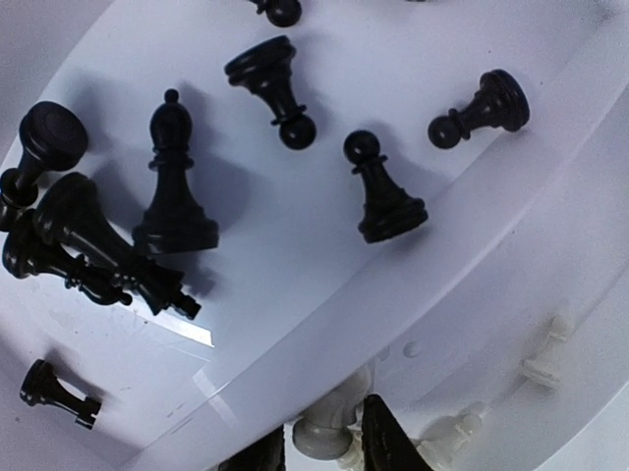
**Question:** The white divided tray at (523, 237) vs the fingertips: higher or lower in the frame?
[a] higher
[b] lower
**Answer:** a

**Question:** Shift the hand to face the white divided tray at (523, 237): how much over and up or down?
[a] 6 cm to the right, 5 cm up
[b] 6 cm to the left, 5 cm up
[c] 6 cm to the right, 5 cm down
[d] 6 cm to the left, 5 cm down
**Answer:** a

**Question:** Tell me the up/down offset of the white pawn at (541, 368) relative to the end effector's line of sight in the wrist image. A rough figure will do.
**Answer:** 1 cm up

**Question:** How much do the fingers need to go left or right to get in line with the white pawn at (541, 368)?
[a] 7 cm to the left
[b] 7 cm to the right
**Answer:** b

